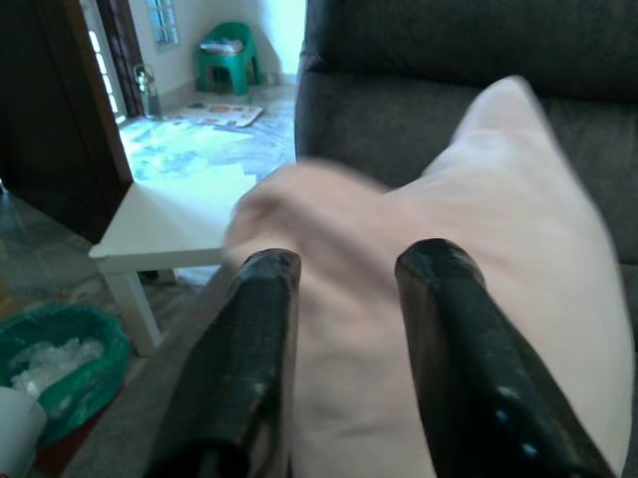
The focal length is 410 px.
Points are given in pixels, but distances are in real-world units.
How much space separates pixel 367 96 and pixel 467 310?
0.514 m

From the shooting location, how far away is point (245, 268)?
0.282 feet

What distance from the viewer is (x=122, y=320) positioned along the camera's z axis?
103.3 centimetres

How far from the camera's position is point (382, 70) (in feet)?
1.753

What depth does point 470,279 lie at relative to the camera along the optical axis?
3.02 inches

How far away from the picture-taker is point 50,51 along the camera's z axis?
0.957 metres

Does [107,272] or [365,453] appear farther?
[107,272]

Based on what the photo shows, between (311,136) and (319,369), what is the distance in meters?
0.432

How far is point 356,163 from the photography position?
0.545 metres

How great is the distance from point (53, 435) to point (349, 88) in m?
0.675

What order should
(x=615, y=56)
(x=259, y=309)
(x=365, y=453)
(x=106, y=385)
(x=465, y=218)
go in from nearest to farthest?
(x=259, y=309), (x=365, y=453), (x=465, y=218), (x=615, y=56), (x=106, y=385)

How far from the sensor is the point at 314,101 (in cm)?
57.1

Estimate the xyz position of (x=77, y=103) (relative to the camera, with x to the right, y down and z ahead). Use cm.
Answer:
(-60.3, -32.5, 99.9)

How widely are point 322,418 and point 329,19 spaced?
1.626 ft

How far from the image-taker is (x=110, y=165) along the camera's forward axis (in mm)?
1059

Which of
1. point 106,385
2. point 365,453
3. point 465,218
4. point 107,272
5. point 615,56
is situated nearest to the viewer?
point 365,453

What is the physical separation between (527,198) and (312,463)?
0.715 feet

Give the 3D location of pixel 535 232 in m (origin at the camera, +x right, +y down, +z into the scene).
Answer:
(0.136, -0.001, 0.255)

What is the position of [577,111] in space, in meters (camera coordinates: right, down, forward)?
(0.321, -0.154, 0.502)

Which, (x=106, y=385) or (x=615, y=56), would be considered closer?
(x=615, y=56)

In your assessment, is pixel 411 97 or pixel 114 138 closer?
pixel 411 97

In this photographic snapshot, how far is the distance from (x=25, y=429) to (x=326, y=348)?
525mm

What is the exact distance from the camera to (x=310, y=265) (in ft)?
0.659
